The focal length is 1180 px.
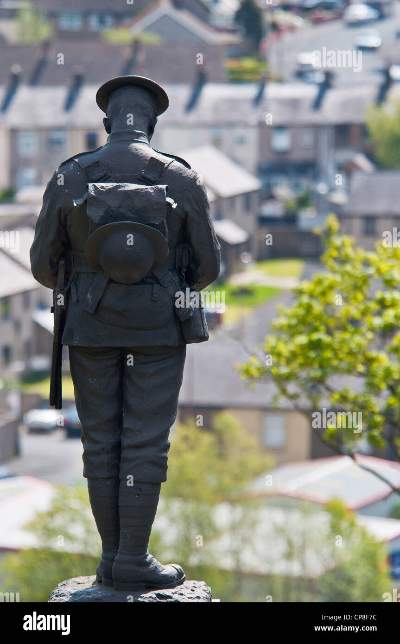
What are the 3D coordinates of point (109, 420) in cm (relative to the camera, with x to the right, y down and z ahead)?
(-65, 71, 845)

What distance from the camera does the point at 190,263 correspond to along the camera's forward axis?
8.61 m

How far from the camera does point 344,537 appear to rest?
41594 millimetres

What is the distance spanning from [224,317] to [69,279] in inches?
2513

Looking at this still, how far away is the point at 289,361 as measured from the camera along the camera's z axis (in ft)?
63.2

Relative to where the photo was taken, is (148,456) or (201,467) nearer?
(148,456)

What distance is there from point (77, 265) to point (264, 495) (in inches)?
1540

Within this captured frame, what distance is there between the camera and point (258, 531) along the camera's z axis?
4375cm

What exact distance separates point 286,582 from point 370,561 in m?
3.36

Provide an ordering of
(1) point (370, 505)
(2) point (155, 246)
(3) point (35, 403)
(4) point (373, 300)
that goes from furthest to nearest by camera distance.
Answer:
(3) point (35, 403) > (1) point (370, 505) > (4) point (373, 300) > (2) point (155, 246)

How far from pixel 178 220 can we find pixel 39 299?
198ft

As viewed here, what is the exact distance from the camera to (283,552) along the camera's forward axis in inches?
1706

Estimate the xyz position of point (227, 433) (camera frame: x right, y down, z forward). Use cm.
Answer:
(128, 514, 5428)

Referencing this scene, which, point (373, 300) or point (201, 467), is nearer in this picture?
point (373, 300)

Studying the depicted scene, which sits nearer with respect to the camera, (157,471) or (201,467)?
(157,471)

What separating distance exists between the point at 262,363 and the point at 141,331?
12742 millimetres

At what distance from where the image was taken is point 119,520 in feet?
28.0

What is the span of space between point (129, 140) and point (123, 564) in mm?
3017

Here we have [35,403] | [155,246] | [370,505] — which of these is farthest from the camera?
[35,403]

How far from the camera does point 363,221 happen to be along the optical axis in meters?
72.9

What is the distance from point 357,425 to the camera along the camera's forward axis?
59.0 feet

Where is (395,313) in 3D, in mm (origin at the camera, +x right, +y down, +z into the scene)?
(2884, -120, 17406)

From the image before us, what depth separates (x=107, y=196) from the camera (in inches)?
317
